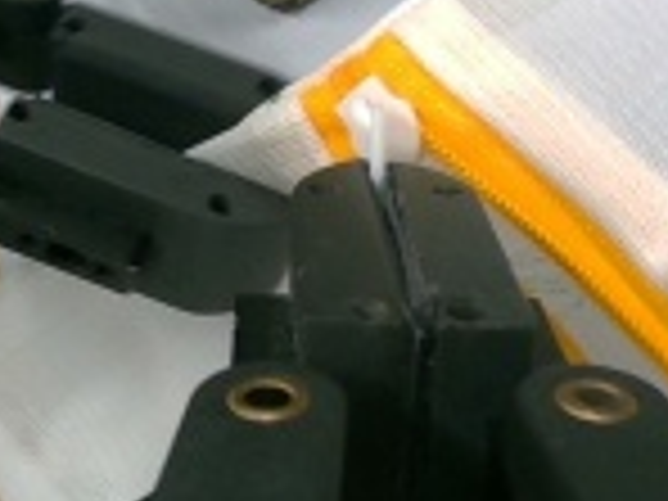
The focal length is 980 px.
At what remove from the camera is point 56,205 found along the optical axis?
128mm

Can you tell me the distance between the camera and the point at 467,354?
75mm

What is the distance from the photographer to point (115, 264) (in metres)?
0.13

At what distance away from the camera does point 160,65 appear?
0.15 metres

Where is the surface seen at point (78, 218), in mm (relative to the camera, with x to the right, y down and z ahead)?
(-34, -4, 129)

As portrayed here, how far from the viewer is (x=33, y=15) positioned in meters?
0.13

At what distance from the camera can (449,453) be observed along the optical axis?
7.8 cm

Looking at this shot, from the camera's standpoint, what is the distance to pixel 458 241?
0.09m

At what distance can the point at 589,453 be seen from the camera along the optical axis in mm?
65

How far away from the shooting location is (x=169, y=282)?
0.13m
